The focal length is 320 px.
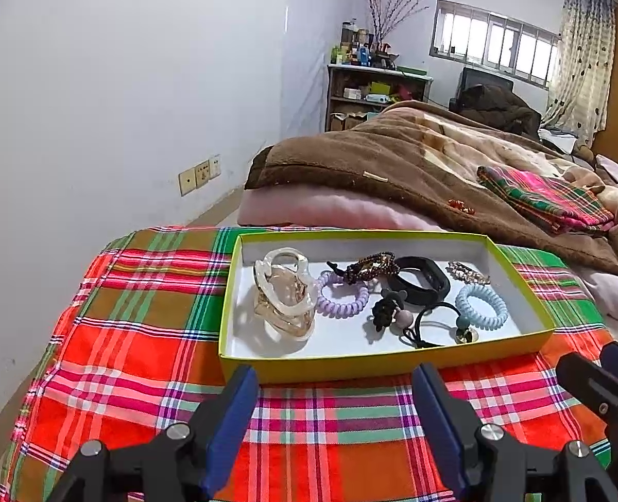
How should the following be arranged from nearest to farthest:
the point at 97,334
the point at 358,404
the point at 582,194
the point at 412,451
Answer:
the point at 412,451, the point at 358,404, the point at 97,334, the point at 582,194

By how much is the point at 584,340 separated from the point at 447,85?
2494 millimetres

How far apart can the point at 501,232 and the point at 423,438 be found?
1.337 ft

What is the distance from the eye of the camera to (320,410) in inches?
7.50

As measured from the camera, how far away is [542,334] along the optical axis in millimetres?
208

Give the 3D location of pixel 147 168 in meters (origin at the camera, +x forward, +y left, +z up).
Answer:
(0.933, 0.537, 0.286)

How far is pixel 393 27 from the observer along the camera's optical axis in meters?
2.009

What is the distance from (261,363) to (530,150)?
5.786ft

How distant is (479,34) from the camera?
183.3cm

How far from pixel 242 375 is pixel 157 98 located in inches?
41.61

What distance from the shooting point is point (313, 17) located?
5.262 ft

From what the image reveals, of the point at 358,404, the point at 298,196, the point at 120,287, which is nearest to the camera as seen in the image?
the point at 358,404

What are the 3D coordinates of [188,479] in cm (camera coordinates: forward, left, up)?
(5.8, 3.1, -5.4)

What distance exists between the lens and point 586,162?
1610 millimetres

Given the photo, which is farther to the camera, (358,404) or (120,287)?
(120,287)

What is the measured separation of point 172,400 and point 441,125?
1.137 m

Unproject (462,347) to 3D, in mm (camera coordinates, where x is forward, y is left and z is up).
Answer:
(201, -110, -67)

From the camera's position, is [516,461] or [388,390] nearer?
[516,461]

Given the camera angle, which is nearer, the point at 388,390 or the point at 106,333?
the point at 388,390

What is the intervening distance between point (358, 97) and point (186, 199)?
5.156 feet

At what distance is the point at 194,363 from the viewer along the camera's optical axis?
0.219 meters

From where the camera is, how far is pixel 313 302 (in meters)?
0.226

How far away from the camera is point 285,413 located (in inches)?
7.38
